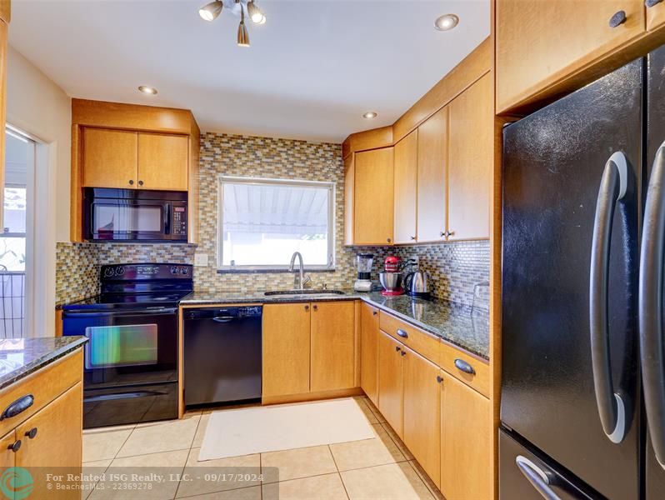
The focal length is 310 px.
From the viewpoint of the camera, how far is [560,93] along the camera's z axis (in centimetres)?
91

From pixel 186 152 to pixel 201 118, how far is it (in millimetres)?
350

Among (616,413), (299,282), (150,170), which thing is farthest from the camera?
(299,282)

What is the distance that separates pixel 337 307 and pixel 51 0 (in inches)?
97.0

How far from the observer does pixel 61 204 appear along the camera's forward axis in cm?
226

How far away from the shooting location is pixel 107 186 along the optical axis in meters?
2.46

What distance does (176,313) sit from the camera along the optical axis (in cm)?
236

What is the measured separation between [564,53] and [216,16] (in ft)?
4.30

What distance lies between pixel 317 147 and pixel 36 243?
2.42m

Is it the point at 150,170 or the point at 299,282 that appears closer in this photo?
the point at 150,170

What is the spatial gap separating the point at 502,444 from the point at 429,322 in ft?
2.41

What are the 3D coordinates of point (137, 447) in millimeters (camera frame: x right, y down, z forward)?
(-1289, 1300, 2033)

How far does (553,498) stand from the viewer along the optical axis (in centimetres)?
83

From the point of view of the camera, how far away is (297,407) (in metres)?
2.57

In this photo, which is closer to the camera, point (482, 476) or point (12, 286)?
point (482, 476)

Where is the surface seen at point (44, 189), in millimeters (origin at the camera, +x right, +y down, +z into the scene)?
(-1996, -419, 2137)

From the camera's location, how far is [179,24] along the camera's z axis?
5.14 ft

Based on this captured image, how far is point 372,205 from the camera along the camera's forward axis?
291 centimetres

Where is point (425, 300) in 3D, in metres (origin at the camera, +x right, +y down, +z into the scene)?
(0.76, 0.42, 2.54)

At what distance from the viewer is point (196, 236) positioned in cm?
280

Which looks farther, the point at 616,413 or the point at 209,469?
the point at 209,469

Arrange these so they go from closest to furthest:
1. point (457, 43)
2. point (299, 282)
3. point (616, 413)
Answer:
1. point (616, 413)
2. point (457, 43)
3. point (299, 282)

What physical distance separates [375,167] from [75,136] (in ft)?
8.00
